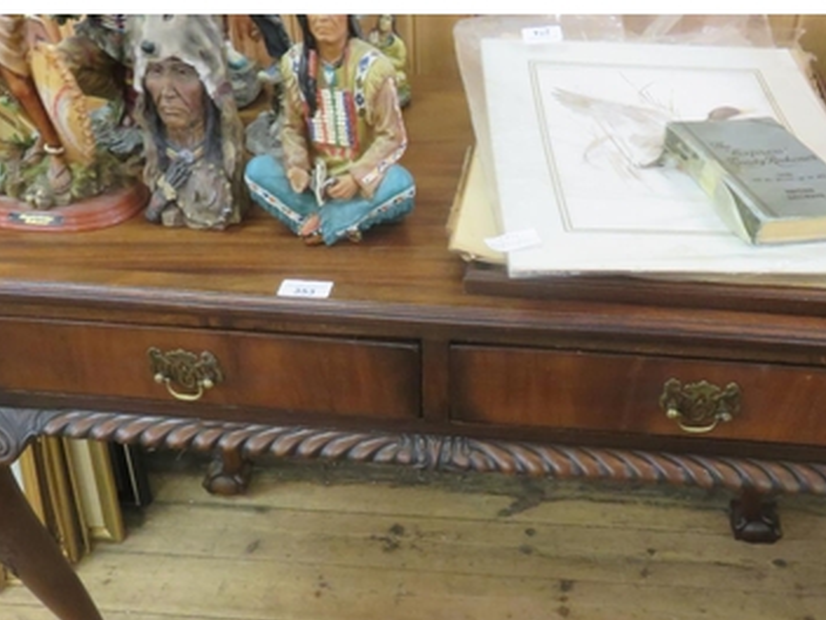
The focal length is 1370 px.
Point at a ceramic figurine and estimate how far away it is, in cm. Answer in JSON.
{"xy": [334, 137], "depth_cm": 136.2}
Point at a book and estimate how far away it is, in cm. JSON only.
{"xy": [768, 182], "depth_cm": 132.6}
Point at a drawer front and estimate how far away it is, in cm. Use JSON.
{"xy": [705, 398], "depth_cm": 134.5}
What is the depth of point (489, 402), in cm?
137.8
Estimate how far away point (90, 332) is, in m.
1.375
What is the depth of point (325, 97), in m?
1.340
